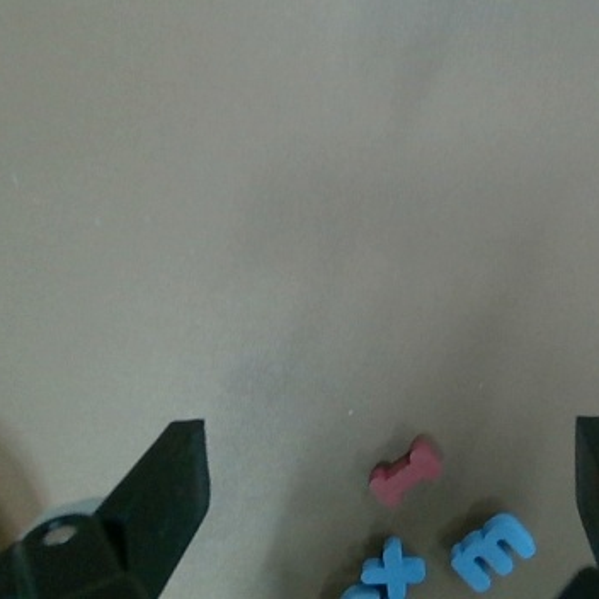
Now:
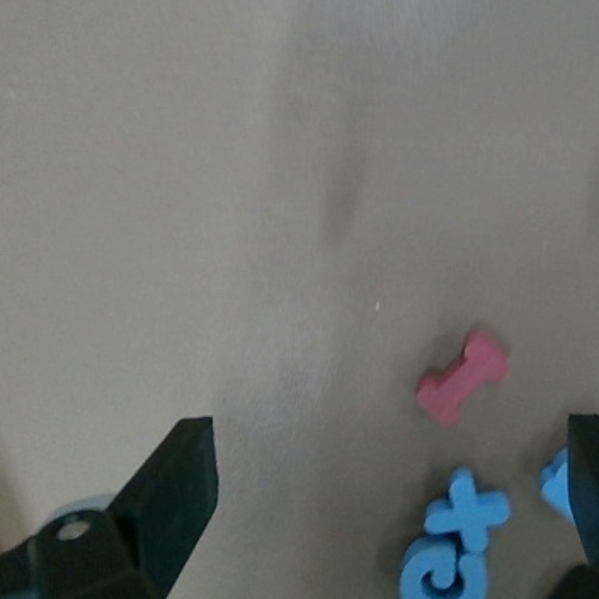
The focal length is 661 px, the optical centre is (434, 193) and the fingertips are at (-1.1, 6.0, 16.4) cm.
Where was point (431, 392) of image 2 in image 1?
[381, 481]
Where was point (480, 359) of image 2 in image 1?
[421, 462]
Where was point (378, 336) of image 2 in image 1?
[347, 434]
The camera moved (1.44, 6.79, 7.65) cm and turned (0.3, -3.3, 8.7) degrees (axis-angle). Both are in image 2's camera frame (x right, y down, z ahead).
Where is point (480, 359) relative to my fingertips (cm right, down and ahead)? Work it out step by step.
Match in image 1: (421, 462)
Lens distortion: small
Without the rotation = (421, 462) rotated by (-0.3, 3.3, -8.7) degrees = (500, 463)
Disparity in y = 463 - 359 = 104 px
Pixels from centre = 463 - 193 = 270 px
Depth = (focal length · move down - pixels from centre · move ahead) / disparity = (661 · 6.79 - 270 · 7.65) / 104 = (4488.19 - 2065.5) / 104 = 2422.69 / 104 = 23.3 cm
Right of the camera = (x - centre x) · depth / focal length = (480 - 434) · 23.3 / 661 = 1.6 cm
Down from the camera = (y - centre y) · depth / focal length = (359 - 193) · 23.3 / 661 = 5.9 cm
Offset = (right, down, depth) - fingertips = (1.6, 5.9, 23.3) - (-1.1, 6.0, 16.4) = (2.7, -0.1, 6.9) cm
Between the fingers? no
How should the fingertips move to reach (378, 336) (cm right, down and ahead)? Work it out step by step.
Match in image 1: (347, 434)
Lens distortion: small
Without the rotation = (347, 434) rotated by (-0.3, 3.3, -8.7) degrees = (423, 444)
Disparity in y = 444 - 336 = 108 px
Pixels from centre = 444 - 193 = 251 px
Depth = (focal length · move down - pixels from centre · move ahead) / disparity = (661 · 6.79 - 251 · 7.65) / 108 = (4488.19 - 1920.15) / 108 = 2568.04 / 108 = 23.8 cm
Right of the camera = (x - centre x) · depth / focal length = (378 - 434) · 23.8 / 661 = -2.0 cm
Down from the camera = (y - centre y) · depth / focal length = (336 - 193) · 23.8 / 661 = 5.1 cm
Offset = (right, down, depth) - fingertips = (-2.0, 5.1, 23.8) - (-1.1, 6.0, 16.4) = (-0.9, -0.9, 7.4) cm
Between the fingers? no
